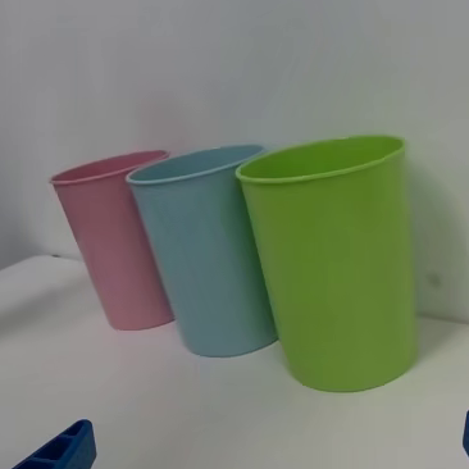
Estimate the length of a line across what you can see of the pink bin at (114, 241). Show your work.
Physical size ≈ 25.5 cm
Opposite edges: (109, 158), (114, 328)
Apparent size = √((114 - 109)² + (328 - 158)²) = 170 px
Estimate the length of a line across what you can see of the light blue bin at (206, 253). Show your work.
Physical size ≈ 26.2 cm
Opposite edges: (195, 153), (207, 356)
Apparent size = √((207 - 195)² + (356 - 153)²) = 203 px
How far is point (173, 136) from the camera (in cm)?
72.3
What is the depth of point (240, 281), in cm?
57.0
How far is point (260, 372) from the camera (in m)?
0.575
